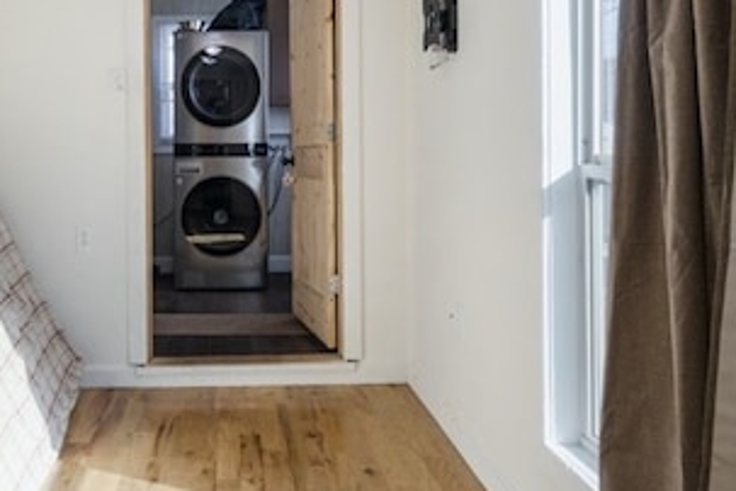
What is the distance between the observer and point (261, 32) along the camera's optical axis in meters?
4.63

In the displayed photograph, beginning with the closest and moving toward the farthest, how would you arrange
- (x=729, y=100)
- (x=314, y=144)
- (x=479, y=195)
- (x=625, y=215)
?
(x=729, y=100) < (x=625, y=215) < (x=479, y=195) < (x=314, y=144)

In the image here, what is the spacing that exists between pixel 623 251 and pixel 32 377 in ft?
6.54

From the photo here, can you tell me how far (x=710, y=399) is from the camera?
1.16 m

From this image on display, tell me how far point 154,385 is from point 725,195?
8.60ft

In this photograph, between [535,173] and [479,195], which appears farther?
[479,195]

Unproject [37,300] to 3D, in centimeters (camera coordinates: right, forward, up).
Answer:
(-138, 277, -23)

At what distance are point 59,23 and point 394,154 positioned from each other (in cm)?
163

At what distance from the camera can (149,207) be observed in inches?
122

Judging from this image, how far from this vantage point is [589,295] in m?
1.92

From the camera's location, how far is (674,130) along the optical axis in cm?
114

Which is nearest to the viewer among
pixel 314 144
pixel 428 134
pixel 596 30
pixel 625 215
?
pixel 625 215

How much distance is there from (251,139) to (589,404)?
3289 millimetres

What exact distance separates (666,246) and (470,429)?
4.75 ft

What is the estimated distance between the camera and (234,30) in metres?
4.70

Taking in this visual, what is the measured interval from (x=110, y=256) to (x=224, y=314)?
1218mm

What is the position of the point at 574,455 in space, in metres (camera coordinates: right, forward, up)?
(0.48, 1.89, -0.50)

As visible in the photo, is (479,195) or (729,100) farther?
(479,195)

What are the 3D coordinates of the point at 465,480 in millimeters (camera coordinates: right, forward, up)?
(286, 2434, -733)

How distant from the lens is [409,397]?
3.19m

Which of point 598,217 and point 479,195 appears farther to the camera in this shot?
point 479,195

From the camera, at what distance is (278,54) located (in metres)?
4.69

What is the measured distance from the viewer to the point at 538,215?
1.91 metres
